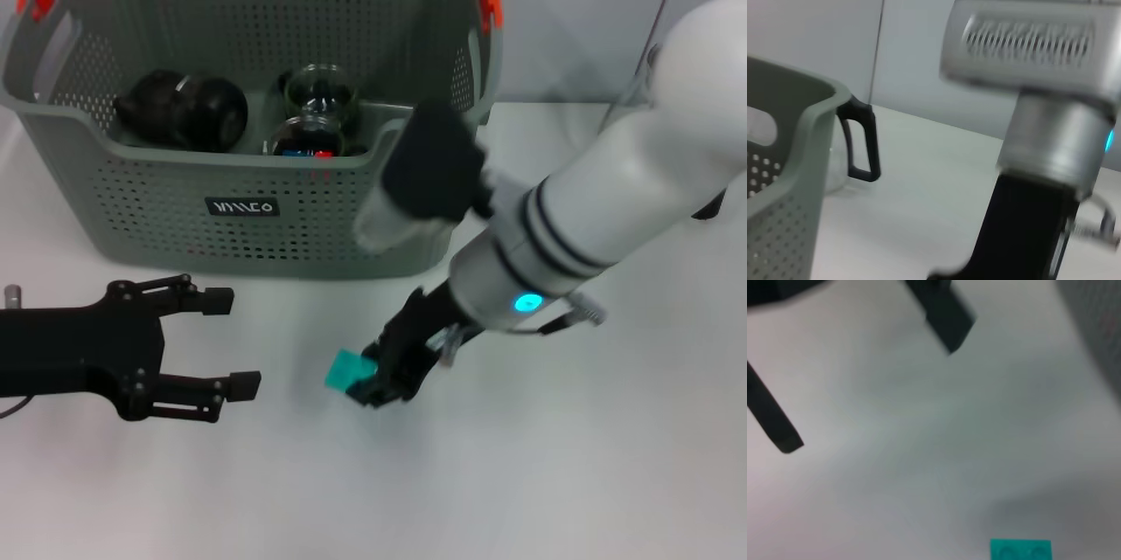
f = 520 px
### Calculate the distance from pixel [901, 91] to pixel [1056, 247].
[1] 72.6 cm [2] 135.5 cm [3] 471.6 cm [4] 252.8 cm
[1] 72.6 cm

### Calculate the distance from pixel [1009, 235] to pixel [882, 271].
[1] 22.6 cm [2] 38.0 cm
[1] 22.6 cm

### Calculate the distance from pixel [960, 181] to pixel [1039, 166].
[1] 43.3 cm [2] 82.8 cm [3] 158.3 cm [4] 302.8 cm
[1] 43.3 cm

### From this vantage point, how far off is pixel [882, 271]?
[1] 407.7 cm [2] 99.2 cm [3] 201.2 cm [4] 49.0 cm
[4] 49.0 cm

